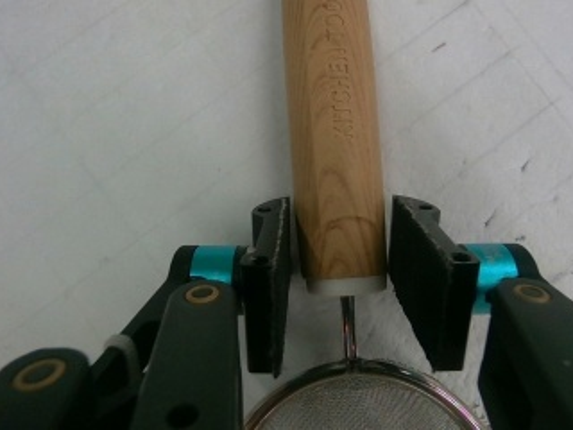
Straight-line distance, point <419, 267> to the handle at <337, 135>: 3.4 cm.
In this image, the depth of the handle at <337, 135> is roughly 8.6 cm.
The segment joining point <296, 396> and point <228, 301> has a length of 4.0 cm.
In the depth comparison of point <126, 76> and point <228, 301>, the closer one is point <228, 301>.
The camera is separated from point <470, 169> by 10.8 cm.
